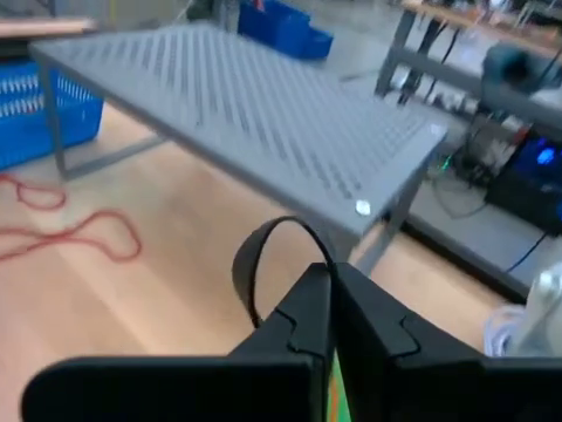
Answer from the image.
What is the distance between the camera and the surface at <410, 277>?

40.8 cm.

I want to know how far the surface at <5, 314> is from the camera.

28.0 cm.

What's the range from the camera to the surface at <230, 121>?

29.7 cm.

